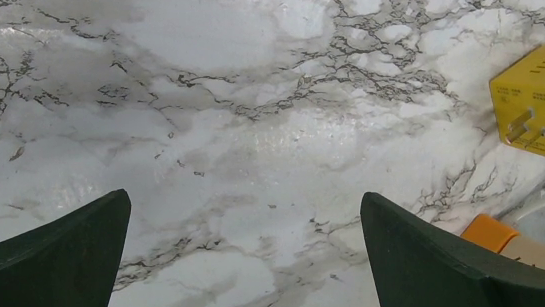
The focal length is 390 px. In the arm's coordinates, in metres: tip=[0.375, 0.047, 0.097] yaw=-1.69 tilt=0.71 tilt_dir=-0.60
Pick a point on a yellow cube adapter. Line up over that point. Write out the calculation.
Yellow cube adapter: pixel (535, 93)
Spot straight below the gripper: (197, 150)
Gap right in the picture ~ 0.220 m
Gap up in the picture ~ 0.027 m
Picture right, in the arm's axes = (cos(yaw), sin(yaw)) = (cos(-1.69), sin(-1.69)) = (-0.119, -0.993)
Picture up, in the arm's axes = (-sin(yaw), cos(yaw)) = (0.993, -0.119)
Move = gap right * picture right + gap up * picture up = 0.220 * (-0.119, -0.993) + 0.027 * (0.993, -0.119) = (0.001, -0.222) m
Goal = tip + move = (0.375, 0.047) + (0.001, -0.222) = (0.376, -0.175) m
Length of the move = sqrt(0.001**2 + (-0.222)**2) = 0.222 m
Lined up before the move (within 0.02 m)? 0.222 >= 0.02, so no
